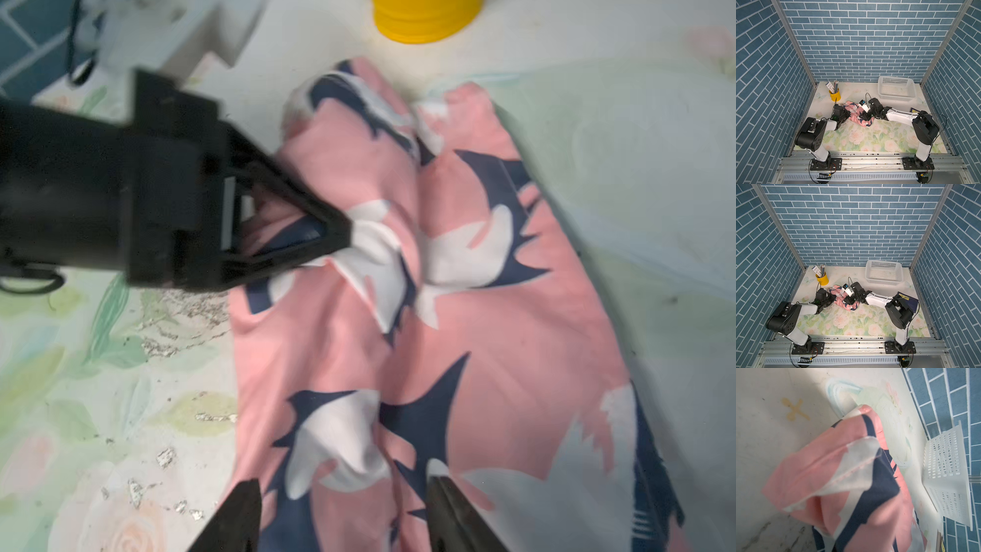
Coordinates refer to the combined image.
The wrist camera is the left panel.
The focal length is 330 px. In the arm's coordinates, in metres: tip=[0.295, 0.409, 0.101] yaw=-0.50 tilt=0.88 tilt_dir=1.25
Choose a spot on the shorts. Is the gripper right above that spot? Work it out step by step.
Shorts: at (498, 353)
Spot straight below the gripper: (358, 476)
Gap right in the image ~ 0.067 m
Gap up in the image ~ 0.052 m
Image right, in the arm's axes = (cos(yaw), sin(yaw)) = (cos(-0.50), sin(-0.50)) = (0.878, -0.479)
Image up, in the arm's axes = (-sin(yaw), cos(yaw)) = (0.479, 0.878)
Move = gap right * image right + gap up * image up = 0.067 * (0.878, -0.479) + 0.052 * (0.479, 0.878) = (0.084, 0.014) m
Goal = tip + move = (0.295, 0.409) + (0.084, 0.014) = (0.379, 0.423) m
Distance to move = sqrt(0.084**2 + 0.014**2) = 0.085 m
Lined up (within 0.02 m)? 0.085 >= 0.02, so no
